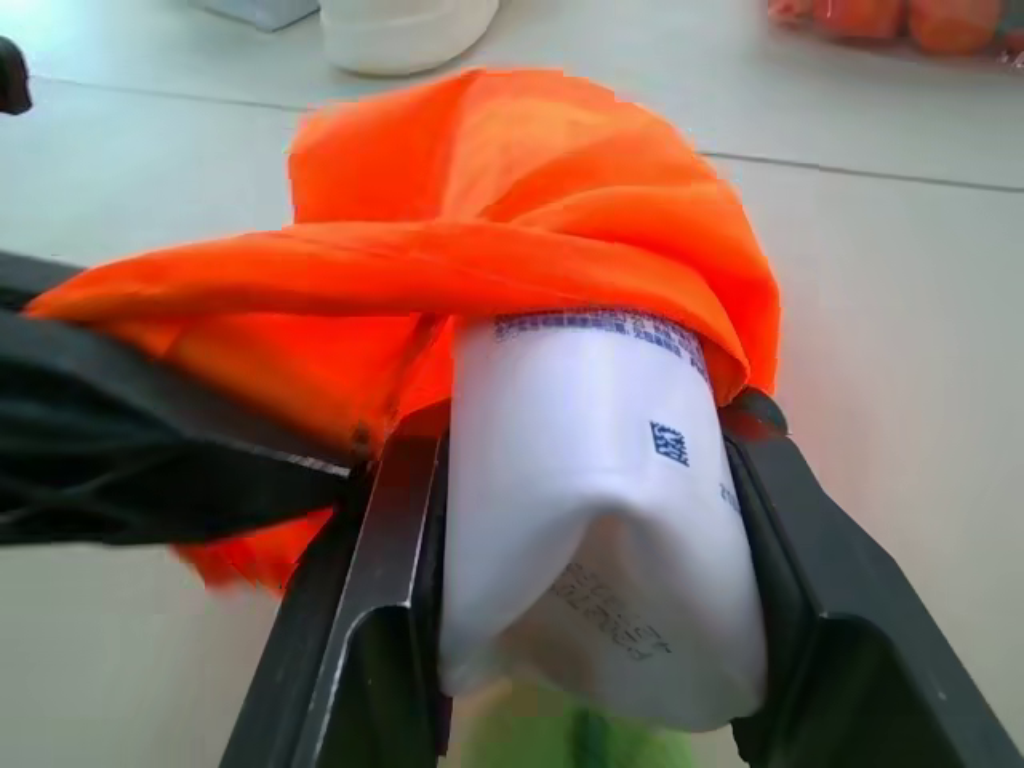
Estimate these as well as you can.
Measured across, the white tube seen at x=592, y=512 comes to 1.1 in.
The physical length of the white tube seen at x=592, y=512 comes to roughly 1.7 in.
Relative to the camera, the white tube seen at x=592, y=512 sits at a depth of 2.2 in.
